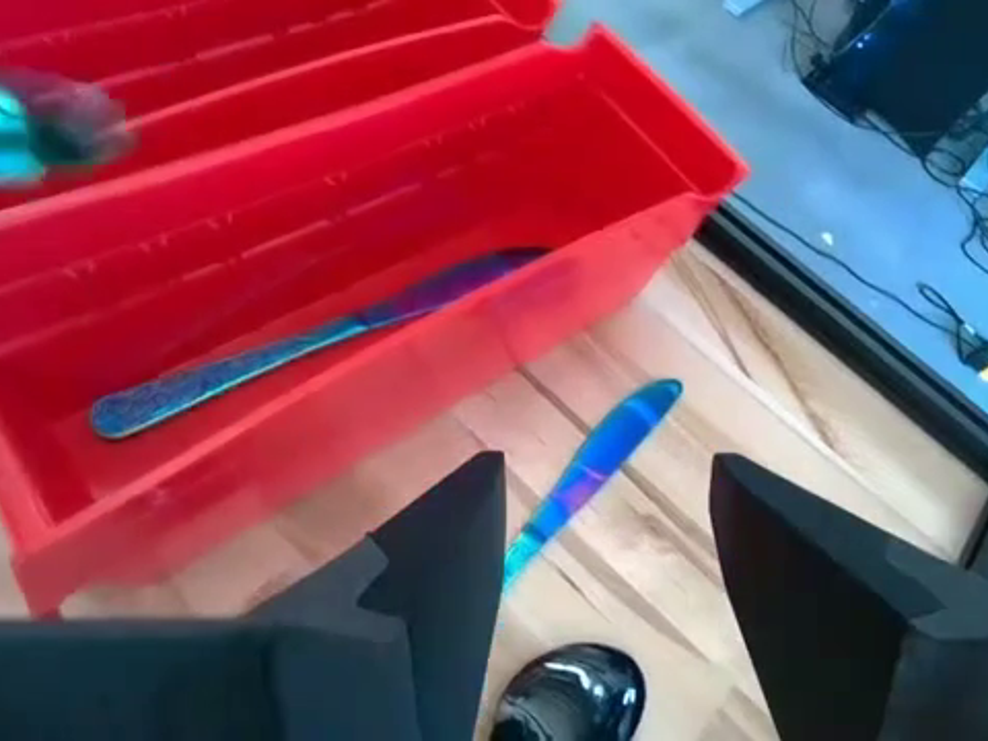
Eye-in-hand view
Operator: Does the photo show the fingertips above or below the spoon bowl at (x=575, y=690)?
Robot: above
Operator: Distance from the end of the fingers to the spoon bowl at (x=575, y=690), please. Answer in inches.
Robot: 7.2
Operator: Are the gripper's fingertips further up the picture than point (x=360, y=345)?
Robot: no
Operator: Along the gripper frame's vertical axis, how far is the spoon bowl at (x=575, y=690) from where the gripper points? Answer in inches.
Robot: down by 6.0
